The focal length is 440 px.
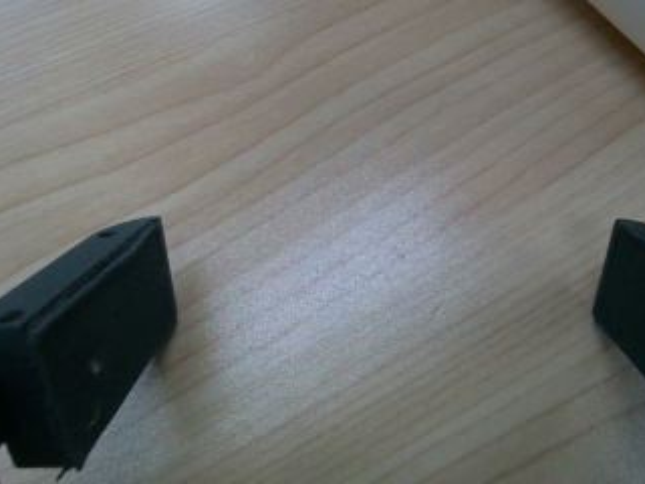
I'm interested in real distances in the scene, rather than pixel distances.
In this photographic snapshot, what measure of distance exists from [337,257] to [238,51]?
0.072 m

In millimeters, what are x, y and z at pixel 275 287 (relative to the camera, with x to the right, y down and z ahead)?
(-11, 11, 109)

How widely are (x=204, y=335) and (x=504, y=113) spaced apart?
102 mm

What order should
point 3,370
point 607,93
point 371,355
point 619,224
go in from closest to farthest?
point 3,370, point 619,224, point 371,355, point 607,93

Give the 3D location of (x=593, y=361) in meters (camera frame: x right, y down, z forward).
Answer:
(0.065, 0.029, 0.099)

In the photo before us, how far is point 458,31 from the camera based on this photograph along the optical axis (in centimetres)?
13.4

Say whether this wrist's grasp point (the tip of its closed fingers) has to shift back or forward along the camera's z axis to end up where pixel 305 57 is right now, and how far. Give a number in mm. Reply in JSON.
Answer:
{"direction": "forward", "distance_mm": 23}

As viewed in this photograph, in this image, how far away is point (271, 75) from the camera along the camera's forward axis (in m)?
0.131

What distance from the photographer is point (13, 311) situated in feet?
0.199

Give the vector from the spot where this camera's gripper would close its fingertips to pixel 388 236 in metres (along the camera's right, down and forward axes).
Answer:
(-0.002, -0.003, 0.002)

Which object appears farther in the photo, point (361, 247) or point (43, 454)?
point (361, 247)

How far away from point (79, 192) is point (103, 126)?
2.1 centimetres

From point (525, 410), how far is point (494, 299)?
0.086 ft

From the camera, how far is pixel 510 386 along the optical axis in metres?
0.098

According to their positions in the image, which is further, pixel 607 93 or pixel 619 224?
pixel 607 93

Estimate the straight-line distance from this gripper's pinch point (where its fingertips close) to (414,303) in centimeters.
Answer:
1.4

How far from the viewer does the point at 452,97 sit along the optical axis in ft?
0.414

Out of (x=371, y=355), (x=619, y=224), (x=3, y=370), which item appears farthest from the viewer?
(x=371, y=355)

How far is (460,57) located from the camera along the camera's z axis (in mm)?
131

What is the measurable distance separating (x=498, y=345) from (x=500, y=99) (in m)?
0.072

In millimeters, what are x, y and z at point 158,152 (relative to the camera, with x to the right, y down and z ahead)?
(-45, -25, 124)

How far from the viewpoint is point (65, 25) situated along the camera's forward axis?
0.461 ft

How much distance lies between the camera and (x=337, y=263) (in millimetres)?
111

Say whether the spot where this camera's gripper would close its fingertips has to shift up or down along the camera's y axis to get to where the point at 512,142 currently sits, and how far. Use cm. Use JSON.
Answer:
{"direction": "up", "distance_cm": 3.0}

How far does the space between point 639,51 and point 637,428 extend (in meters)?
0.112

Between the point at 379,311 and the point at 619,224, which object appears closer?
the point at 619,224

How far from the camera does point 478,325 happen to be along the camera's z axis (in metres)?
0.104
